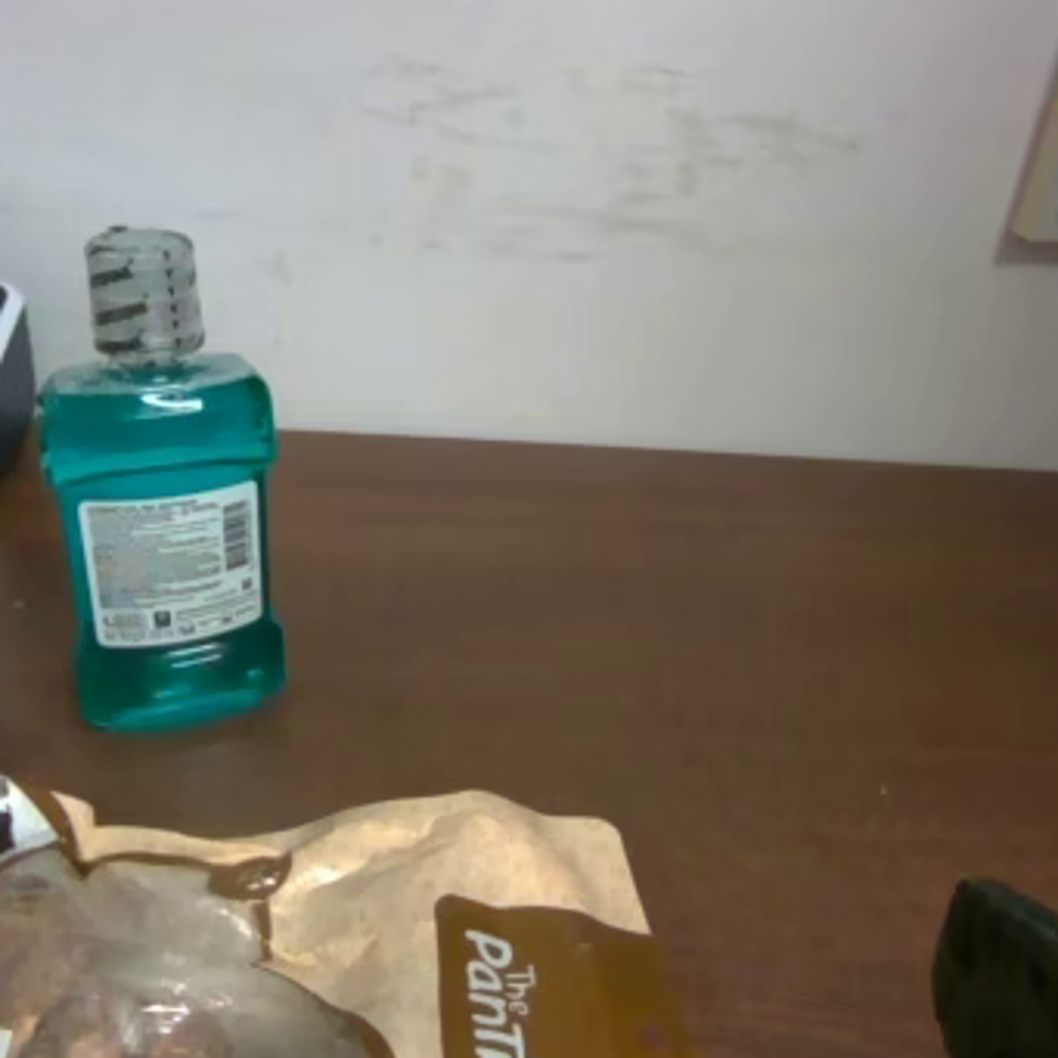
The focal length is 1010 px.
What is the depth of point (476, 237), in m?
0.580
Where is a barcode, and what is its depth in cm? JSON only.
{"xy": [243, 507], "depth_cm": 34.6}
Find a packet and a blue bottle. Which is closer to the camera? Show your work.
Packet: at (373, 963), depth ≈ 24.9 cm
Blue bottle: at (159, 435), depth ≈ 31.8 cm
Depths: 24.9 < 31.8
Answer: packet
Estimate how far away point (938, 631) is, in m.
0.468
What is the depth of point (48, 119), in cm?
54.5
